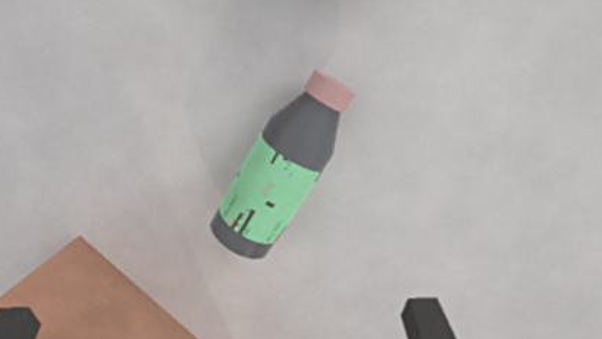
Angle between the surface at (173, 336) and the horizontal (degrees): 90
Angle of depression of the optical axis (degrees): 72
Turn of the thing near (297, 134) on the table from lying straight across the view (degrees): 59
